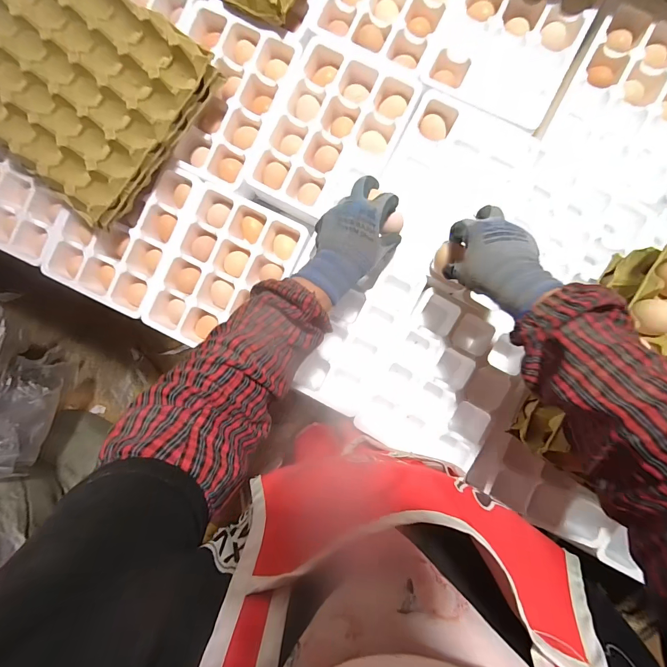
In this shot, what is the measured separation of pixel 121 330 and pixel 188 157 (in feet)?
3.403

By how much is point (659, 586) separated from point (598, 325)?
0.629 feet

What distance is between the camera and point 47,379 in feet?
3.550

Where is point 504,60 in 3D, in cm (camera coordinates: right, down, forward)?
(25.2, -40.2, 51.5)

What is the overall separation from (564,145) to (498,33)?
0.193 meters

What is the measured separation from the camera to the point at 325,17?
56.7 cm

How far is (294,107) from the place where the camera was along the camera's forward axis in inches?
22.12

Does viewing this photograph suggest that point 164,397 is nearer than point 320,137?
Yes

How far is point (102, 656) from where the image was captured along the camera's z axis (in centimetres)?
13.7

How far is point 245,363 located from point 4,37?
23.41 inches

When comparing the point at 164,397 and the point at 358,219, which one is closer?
the point at 164,397

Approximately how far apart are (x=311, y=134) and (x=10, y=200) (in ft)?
1.673

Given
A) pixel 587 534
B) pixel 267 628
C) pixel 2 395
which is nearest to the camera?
pixel 267 628

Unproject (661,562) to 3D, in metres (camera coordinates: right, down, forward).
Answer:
(0.212, 0.147, 0.225)

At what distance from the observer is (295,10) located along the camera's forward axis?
1.780ft

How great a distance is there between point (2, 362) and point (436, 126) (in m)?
1.247

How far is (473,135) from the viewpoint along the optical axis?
0.548 metres

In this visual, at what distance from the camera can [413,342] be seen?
22.86 inches

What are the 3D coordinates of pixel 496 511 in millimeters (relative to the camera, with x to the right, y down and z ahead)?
(128, 140, 275)

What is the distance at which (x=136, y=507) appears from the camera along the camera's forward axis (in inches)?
8.37

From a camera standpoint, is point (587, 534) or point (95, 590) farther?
point (587, 534)

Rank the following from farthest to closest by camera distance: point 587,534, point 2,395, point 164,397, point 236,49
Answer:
1. point 2,395
2. point 236,49
3. point 587,534
4. point 164,397

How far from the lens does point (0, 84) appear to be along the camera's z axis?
1.639ft
